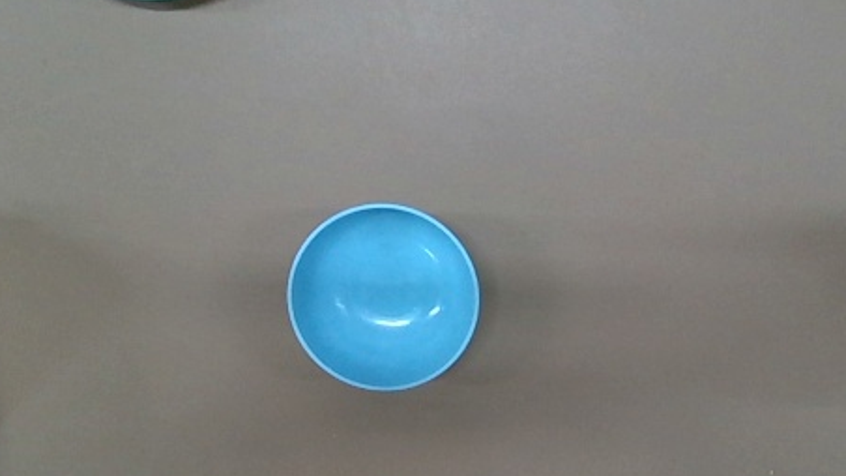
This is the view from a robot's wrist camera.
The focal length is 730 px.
How far from the camera would you say the blue bowl at column 380, row 280 is in centimetres? Digits only.
=> 54.7
What does the blue bowl at column 380, row 280 measure across in centimetres? Digits only.
=> 13.5
